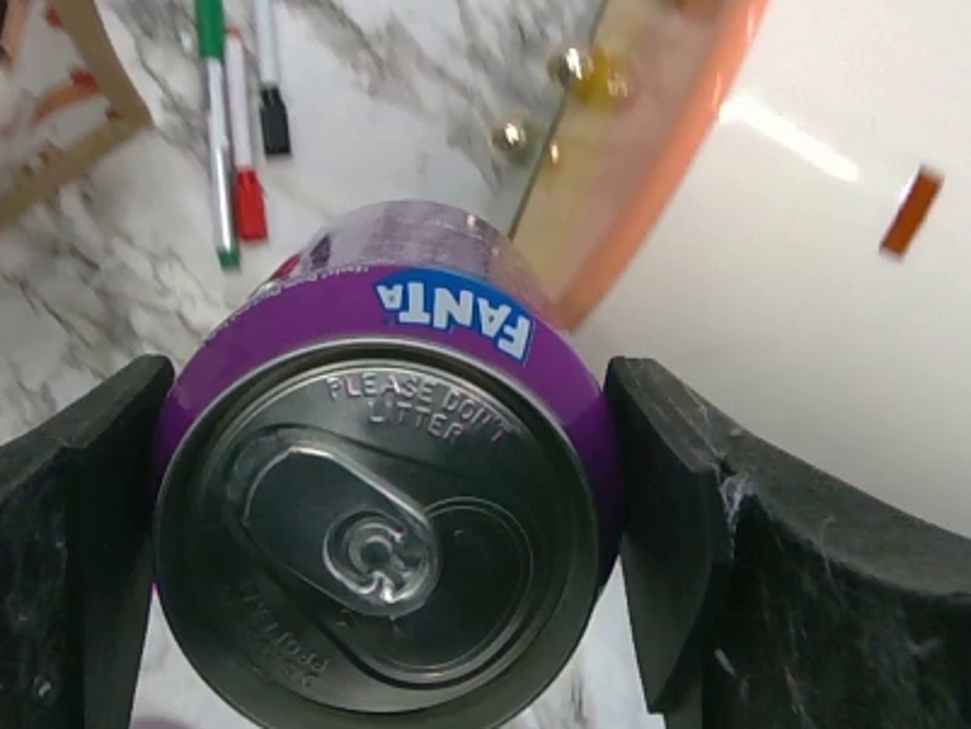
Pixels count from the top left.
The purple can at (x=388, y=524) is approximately 6.1 centimeters in width.
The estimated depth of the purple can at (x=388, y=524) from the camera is 11.4 centimeters.
